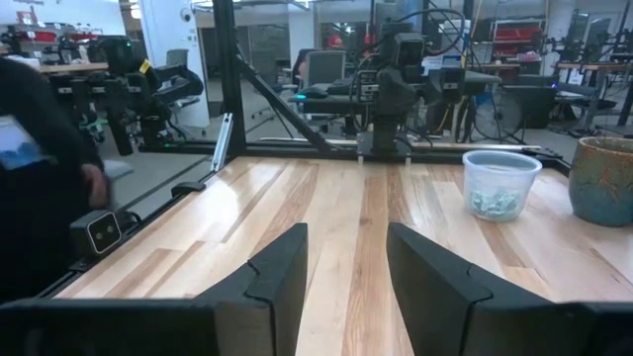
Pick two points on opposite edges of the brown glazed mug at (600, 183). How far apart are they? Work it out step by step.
Physical size ≈ 13.5 cm
Edges: (600, 137), (600, 223)
Size in the image = 223 − 137 = 86 px
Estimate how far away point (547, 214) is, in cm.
51.0
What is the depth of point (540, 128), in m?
3.545
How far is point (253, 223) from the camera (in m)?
0.496
